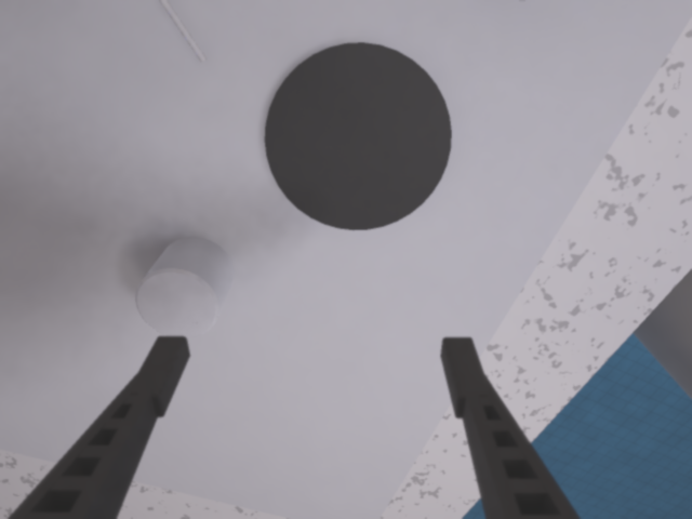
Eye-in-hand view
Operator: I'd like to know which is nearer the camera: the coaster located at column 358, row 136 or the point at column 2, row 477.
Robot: coaster located at column 358, row 136
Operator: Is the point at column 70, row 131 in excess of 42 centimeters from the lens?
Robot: No.
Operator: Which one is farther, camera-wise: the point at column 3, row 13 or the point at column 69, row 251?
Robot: point at column 69, row 251
